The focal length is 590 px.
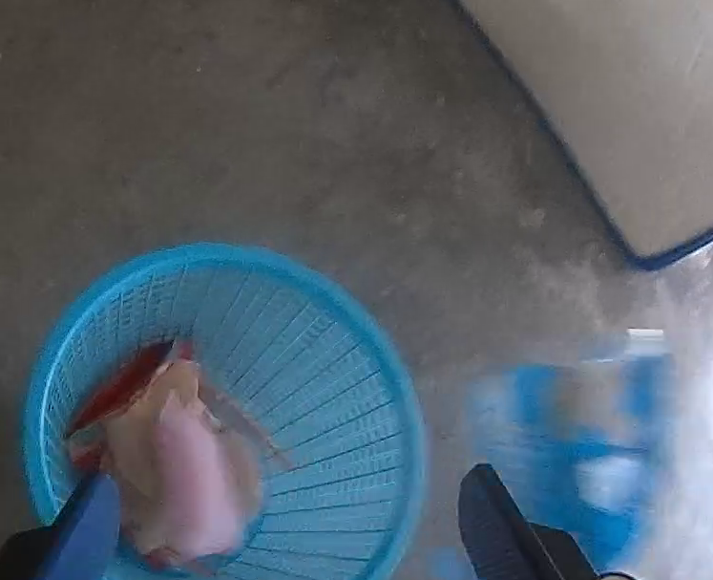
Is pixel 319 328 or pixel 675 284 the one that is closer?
pixel 319 328

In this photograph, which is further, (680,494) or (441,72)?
(441,72)

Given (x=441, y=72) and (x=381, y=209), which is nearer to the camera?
(x=381, y=209)

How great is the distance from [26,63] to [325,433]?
0.572 m

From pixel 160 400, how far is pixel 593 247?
814 mm

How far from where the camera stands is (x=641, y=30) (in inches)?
33.89

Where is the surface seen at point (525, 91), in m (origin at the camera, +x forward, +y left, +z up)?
(1.079, -0.338, 0.391)

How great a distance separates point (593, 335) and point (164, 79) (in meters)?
0.723

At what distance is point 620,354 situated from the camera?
2.913ft

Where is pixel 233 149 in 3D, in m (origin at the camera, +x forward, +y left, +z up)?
(0.690, 0.147, 0.173)

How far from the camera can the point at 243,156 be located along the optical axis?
2.273ft

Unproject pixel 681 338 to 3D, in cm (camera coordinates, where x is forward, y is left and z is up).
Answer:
(101.8, -63.7, -8.4)

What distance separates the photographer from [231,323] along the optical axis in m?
0.432

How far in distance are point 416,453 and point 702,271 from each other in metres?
1.131

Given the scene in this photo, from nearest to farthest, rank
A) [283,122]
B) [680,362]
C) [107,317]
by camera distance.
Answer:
[107,317]
[283,122]
[680,362]

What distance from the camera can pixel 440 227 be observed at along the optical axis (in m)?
0.798

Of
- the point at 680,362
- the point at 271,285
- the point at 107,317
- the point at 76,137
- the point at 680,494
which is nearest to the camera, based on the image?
the point at 107,317

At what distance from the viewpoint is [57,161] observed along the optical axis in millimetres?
570

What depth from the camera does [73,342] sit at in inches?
12.39

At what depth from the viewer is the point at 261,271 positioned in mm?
388

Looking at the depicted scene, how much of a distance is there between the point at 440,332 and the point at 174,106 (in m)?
0.431

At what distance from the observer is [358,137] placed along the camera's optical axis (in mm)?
801

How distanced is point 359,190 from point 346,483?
0.438 metres
